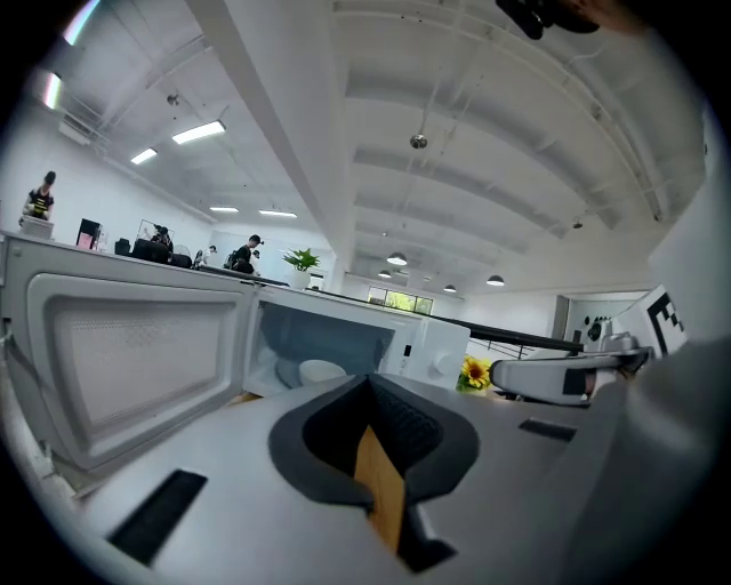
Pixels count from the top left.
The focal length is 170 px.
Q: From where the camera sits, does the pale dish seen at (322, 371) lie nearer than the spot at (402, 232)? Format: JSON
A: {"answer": true}
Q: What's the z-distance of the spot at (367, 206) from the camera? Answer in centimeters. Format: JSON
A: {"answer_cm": 408.8}
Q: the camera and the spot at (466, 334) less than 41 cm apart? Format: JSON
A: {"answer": true}
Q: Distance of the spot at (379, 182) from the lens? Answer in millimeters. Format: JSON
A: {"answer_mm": 3323}
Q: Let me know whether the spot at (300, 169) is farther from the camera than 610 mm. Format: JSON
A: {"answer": true}
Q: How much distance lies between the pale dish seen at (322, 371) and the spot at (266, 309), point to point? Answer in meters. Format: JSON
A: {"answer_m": 0.186}
